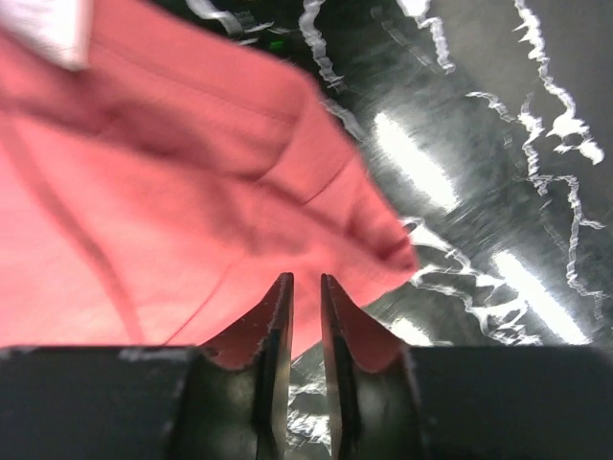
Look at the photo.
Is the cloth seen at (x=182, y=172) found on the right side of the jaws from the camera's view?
No.
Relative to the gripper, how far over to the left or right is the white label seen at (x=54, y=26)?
Left 8.3 centimeters.
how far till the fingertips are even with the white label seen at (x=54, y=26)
About 5.1 centimeters.
